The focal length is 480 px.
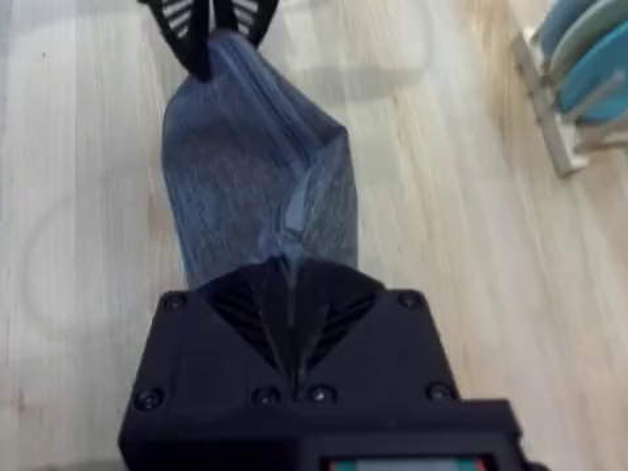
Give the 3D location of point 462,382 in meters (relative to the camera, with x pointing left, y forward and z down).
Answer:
(-0.096, 0.319, 0.096)

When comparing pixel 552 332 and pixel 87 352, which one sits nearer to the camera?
pixel 87 352

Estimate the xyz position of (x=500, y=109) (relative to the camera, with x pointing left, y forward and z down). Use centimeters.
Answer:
(-14.9, 39.1, -10.2)

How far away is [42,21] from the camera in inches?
13.51

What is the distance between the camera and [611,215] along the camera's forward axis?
379 millimetres

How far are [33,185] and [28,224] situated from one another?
0.027 metres

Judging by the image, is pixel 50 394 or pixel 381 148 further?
pixel 381 148

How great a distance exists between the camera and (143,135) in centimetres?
33.1

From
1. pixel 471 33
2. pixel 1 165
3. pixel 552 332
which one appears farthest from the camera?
pixel 471 33

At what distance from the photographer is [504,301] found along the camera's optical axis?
34.1cm

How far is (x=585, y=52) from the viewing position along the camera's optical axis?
13.49 inches

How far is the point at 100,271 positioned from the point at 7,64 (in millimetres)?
170

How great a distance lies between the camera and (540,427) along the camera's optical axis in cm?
31.9

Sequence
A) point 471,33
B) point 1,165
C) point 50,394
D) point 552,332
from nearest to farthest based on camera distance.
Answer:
1. point 50,394
2. point 1,165
3. point 552,332
4. point 471,33

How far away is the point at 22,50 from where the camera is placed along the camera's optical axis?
33.3cm

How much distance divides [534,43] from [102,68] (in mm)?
339

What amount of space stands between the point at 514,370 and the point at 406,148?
0.566 feet

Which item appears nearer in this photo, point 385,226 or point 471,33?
point 385,226

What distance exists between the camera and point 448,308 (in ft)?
1.091

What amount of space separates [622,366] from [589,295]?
0.052 meters

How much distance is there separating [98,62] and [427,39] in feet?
0.854

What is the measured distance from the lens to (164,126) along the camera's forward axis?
29.9 cm

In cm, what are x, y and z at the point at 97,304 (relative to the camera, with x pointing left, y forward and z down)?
(13.5, 29.2, 4.3)
